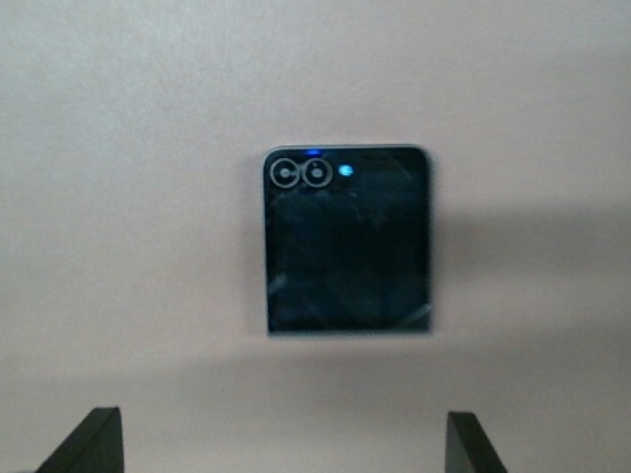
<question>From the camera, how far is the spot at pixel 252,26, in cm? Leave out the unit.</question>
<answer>23.0</answer>
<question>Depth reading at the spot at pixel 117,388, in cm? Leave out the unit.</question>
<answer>26.1</answer>
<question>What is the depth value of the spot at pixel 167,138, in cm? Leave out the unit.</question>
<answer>24.0</answer>
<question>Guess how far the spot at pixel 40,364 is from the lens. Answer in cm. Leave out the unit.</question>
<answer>26.0</answer>
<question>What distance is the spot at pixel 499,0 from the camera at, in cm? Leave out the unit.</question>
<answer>22.6</answer>
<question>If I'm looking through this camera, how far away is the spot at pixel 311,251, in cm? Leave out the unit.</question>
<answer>23.4</answer>
